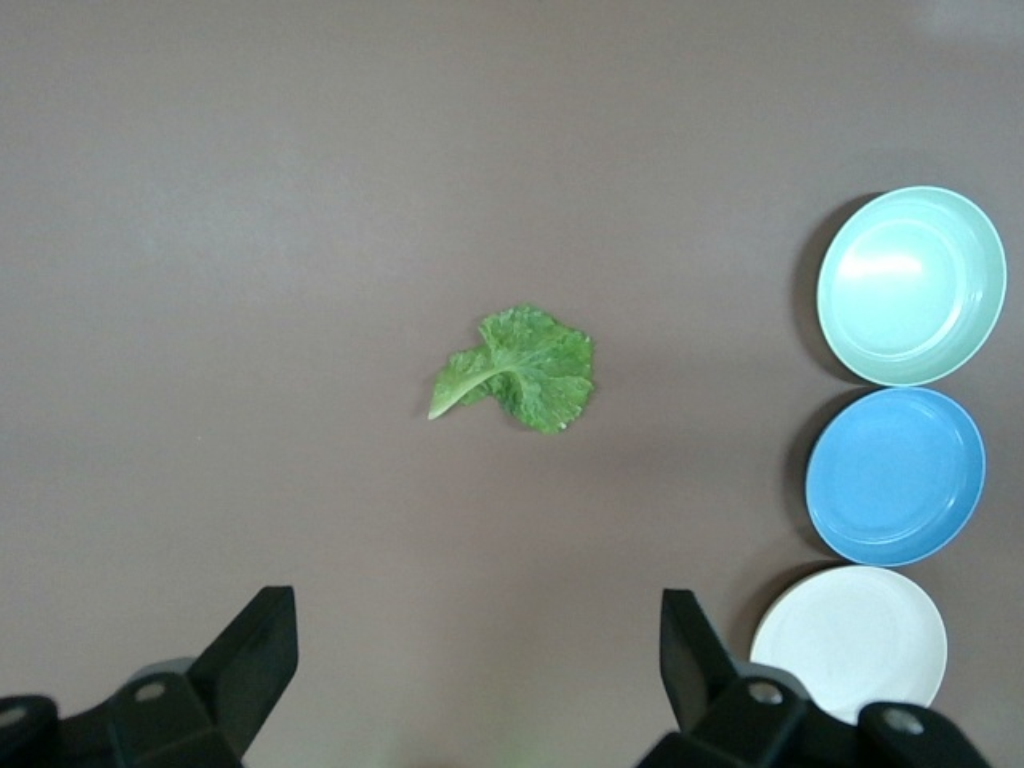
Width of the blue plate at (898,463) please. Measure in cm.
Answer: 19.3 cm
